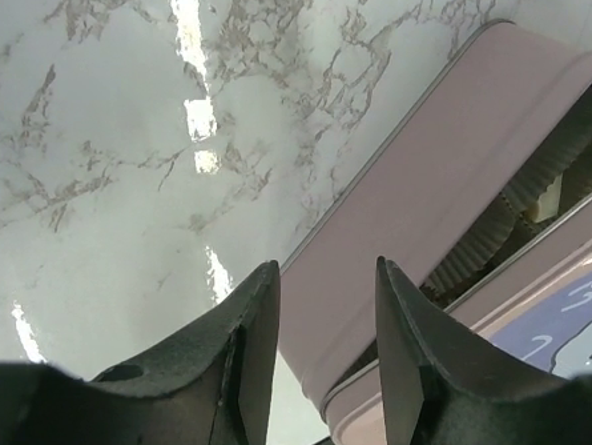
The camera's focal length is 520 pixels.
(1) is the surface at (562,429) nearer to camera compared to the surface at (483,267)
Return a boolean.
Solution: True
(2) is the surface at (514,81) nearer to camera compared to the surface at (107,68)
Return a boolean.
Solution: False
(3) is the surface at (430,364) nearer to camera compared to the surface at (285,372)
Return a boolean.
Solution: True
(4) The surface at (442,136) is how far from the camera? Tell me briefly.
Solution: Approximately 8 in.
